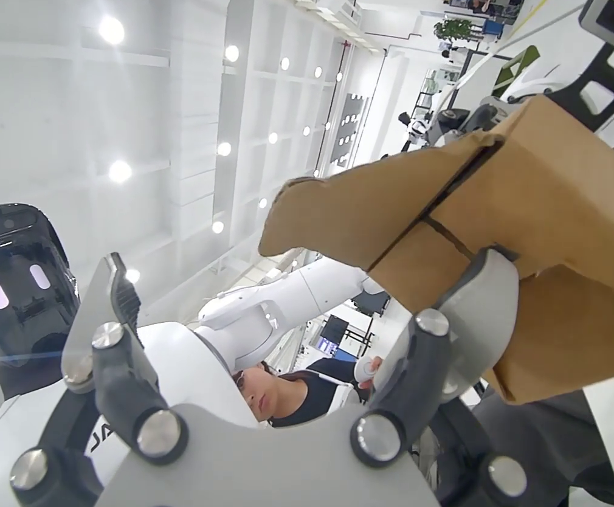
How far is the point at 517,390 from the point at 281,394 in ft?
2.510

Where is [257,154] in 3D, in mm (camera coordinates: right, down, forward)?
(-1019, -1923, 5494)

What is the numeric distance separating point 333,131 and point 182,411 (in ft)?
25.196

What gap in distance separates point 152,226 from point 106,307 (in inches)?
197.98

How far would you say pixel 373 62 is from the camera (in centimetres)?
630.9

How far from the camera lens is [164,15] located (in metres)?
3.356

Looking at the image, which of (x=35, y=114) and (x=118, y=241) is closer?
(x=35, y=114)

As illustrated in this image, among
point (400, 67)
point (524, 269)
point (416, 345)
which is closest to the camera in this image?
point (416, 345)

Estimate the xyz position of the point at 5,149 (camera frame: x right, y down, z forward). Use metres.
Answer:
(-3.119, -1.068, 2.516)

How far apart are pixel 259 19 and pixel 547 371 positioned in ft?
18.922

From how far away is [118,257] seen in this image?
104 millimetres

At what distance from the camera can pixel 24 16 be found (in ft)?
7.134

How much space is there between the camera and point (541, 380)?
11.1cm

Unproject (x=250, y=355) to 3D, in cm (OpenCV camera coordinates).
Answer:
(-10.4, 17.8, 50.6)

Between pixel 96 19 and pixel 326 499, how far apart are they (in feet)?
14.774

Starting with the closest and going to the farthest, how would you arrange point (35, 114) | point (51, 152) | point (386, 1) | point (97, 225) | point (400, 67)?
1. point (35, 114)
2. point (51, 152)
3. point (97, 225)
4. point (386, 1)
5. point (400, 67)

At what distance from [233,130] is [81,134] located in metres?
2.334

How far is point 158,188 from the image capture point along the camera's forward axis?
430.3 cm

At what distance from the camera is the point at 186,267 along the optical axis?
5.134 metres

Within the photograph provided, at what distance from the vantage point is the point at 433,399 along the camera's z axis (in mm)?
69

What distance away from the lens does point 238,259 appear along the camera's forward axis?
600.5cm

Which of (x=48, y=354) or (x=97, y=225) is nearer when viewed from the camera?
(x=48, y=354)

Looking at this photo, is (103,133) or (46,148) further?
(103,133)
